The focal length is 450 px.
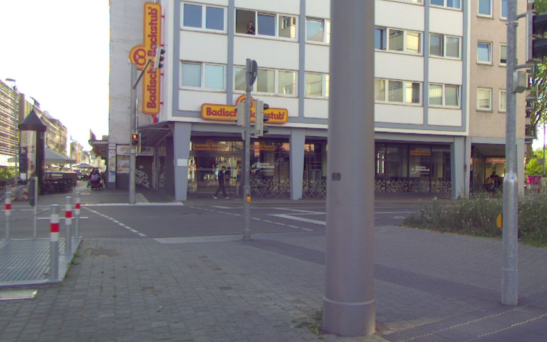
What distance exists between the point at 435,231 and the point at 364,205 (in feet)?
26.9

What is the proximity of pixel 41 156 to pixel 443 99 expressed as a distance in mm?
25344

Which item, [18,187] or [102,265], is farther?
[18,187]

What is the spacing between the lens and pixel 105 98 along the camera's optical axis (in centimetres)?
3407

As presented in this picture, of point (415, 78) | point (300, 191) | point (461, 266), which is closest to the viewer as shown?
point (461, 266)

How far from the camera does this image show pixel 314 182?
30727 mm

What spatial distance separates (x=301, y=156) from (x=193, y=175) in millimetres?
7597

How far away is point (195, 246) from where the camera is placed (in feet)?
35.0

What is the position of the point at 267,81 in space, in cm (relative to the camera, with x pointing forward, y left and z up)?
(2353, 32, 448)

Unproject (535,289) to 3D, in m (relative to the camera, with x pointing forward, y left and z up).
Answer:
(6.70, -3.81, -1.66)

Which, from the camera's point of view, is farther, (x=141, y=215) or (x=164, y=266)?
(x=141, y=215)

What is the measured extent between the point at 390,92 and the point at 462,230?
53.2 ft

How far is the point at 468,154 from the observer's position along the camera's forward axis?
31.9m

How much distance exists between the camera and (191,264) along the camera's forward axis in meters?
8.39

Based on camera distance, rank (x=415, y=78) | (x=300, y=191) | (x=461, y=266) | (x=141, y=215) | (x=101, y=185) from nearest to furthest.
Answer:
(x=461, y=266)
(x=141, y=215)
(x=300, y=191)
(x=415, y=78)
(x=101, y=185)

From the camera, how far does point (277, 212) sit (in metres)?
17.2

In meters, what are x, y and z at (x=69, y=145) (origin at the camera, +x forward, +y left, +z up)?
(62.24, 28.49, 3.45)

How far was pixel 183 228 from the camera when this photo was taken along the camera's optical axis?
43.8ft

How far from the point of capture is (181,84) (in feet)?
72.7

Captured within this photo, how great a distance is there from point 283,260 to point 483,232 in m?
5.16

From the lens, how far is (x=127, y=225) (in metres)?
13.9

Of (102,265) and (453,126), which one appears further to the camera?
(453,126)

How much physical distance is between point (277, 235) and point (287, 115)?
12336 millimetres
